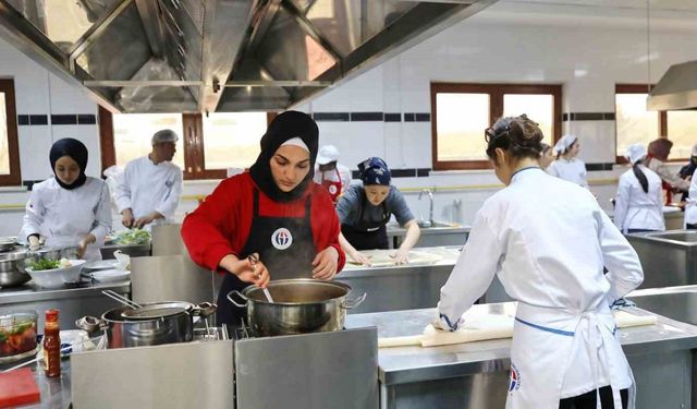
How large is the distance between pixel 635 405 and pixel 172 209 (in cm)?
373

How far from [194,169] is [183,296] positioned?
3.34 metres

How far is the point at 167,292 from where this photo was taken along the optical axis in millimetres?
2611

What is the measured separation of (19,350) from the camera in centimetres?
165

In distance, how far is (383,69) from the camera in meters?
6.03

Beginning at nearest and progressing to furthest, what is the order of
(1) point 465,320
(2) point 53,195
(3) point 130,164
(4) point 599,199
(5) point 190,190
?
1. (1) point 465,320
2. (2) point 53,195
3. (3) point 130,164
4. (5) point 190,190
5. (4) point 599,199

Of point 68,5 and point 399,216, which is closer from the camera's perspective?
point 68,5

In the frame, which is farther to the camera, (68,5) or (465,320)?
(465,320)

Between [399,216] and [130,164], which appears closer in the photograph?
[399,216]

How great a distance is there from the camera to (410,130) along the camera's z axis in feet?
20.3

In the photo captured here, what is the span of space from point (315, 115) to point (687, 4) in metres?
3.99

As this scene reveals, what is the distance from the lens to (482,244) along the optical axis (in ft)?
5.28

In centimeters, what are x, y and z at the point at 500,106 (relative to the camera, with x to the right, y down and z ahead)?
(178, -115, 650)

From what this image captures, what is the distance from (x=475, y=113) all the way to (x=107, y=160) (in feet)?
13.4

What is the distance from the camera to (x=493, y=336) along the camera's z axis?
5.87 feet

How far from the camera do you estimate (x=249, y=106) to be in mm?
3496

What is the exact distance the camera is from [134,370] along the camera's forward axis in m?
1.21

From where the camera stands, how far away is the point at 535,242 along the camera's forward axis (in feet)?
4.97

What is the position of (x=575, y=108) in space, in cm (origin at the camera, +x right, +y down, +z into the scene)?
(273, -115, 668)

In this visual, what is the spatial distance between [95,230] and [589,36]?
590 cm

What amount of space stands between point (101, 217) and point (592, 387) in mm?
2921

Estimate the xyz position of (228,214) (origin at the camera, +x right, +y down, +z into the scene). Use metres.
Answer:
(-0.41, 0.03, 1.91)

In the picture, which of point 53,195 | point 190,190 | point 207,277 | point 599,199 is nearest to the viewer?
point 207,277
